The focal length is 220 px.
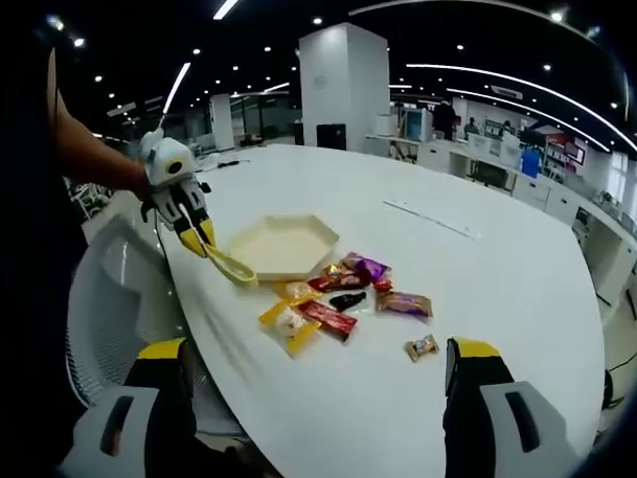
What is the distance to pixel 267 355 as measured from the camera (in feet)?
0.80

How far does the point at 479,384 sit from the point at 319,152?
5.067 ft

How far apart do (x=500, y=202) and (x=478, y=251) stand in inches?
19.69

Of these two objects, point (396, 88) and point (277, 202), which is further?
point (396, 88)

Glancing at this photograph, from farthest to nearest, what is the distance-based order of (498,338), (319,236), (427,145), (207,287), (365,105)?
(365,105) > (427,145) > (319,236) > (207,287) > (498,338)

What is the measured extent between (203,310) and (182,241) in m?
0.12

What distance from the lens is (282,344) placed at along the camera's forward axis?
25.8cm

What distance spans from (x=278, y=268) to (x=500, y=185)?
340.3 centimetres

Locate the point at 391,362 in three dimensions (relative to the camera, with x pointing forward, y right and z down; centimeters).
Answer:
(22.6, 8.8, 14.8)

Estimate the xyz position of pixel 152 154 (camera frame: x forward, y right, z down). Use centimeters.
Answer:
(22.5, -22.8, -11.9)

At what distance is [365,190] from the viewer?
28.56 inches

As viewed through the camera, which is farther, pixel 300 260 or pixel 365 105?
pixel 365 105

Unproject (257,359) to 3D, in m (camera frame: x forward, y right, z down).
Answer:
(0.238, -0.075, 0.149)

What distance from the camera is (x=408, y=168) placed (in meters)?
1.03

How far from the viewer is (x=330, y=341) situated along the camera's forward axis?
0.26 metres

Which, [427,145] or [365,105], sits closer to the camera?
[427,145]

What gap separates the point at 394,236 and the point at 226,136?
20.632 feet

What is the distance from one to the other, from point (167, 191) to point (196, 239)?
92 millimetres

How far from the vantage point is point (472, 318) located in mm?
261

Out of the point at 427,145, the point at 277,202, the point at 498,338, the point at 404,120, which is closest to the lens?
the point at 498,338

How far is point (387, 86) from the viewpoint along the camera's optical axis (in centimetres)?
286.6

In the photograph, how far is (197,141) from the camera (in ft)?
16.50

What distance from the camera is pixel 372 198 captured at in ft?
2.19
